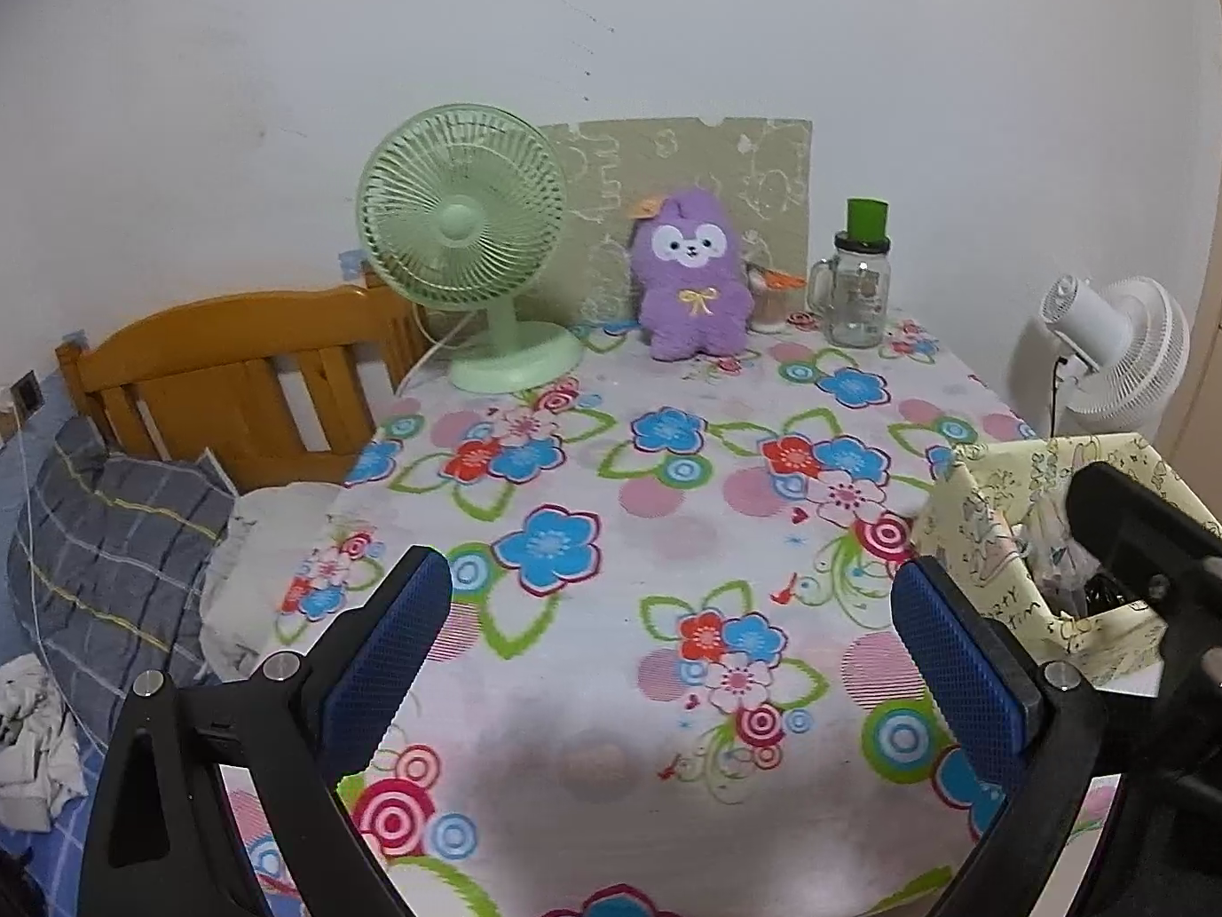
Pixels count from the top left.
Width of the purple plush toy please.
Around 0.128 m, I'd say.
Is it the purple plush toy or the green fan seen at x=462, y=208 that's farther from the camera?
The purple plush toy is more distant.
